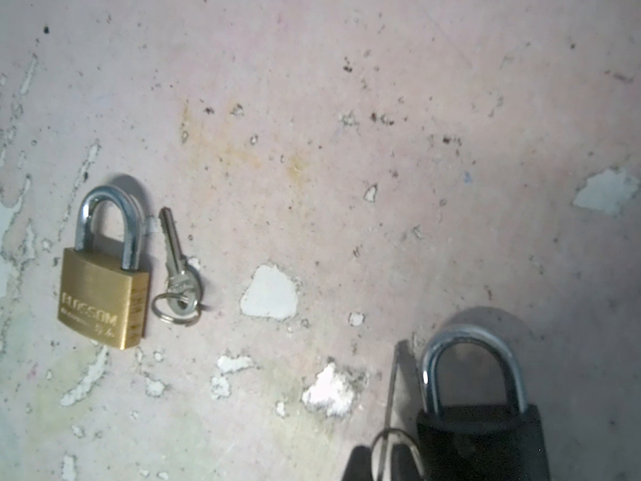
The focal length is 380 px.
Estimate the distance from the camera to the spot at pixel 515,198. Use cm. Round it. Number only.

9

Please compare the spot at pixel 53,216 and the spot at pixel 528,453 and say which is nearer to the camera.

spot at pixel 528,453

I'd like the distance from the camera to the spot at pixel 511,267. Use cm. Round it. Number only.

9

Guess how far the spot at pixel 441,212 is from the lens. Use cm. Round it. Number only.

10

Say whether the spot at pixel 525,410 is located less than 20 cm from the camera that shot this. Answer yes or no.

Yes.

